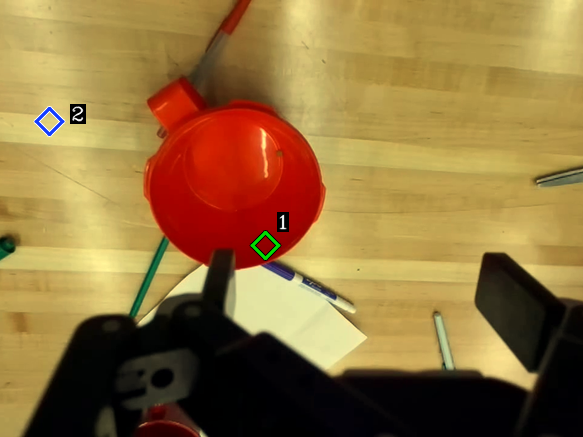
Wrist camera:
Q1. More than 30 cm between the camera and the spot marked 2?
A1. yes

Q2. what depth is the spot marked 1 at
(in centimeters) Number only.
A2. 40.0

